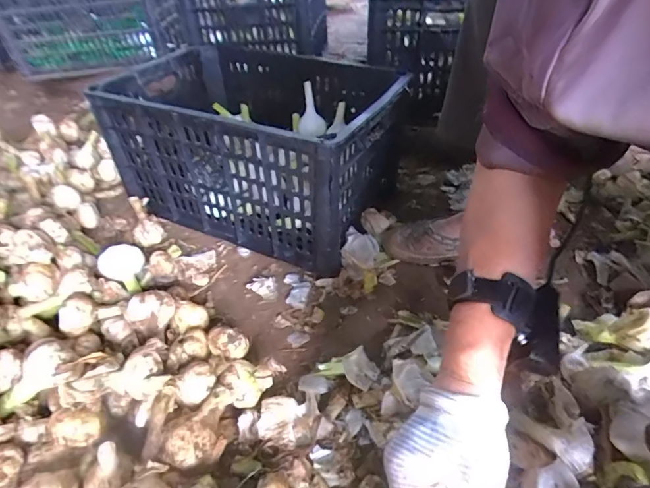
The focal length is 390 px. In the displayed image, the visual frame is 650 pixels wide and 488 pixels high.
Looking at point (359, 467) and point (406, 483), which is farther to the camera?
point (359, 467)

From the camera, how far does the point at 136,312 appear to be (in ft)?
1.533

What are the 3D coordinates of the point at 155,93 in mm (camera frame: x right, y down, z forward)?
(-306, -271, 708)

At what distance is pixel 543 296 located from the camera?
12.92 inches

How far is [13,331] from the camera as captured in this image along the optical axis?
1.572 feet

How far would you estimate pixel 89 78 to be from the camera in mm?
1198

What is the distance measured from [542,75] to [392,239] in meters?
0.442

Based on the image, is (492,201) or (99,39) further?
(99,39)

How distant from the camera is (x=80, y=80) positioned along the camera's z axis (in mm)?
1219

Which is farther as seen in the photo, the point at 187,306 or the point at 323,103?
the point at 323,103

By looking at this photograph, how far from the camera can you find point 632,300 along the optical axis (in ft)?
1.677

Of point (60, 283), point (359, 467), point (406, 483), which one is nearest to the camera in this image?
point (406, 483)

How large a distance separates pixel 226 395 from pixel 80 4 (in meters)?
1.166

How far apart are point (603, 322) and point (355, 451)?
354mm

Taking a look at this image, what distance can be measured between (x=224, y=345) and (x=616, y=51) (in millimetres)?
425

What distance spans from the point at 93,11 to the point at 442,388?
4.299 feet

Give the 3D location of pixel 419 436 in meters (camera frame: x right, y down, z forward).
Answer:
(0.062, 0.126, 0.257)

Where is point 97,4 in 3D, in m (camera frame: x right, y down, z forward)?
(-0.626, -0.658, 1.080)

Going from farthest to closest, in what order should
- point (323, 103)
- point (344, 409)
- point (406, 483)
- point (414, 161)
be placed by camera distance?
point (414, 161) > point (323, 103) > point (344, 409) > point (406, 483)

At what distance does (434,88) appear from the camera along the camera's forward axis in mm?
800

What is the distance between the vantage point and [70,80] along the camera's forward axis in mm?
1225

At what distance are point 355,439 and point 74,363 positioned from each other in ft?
1.023

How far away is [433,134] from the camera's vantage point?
0.832 m
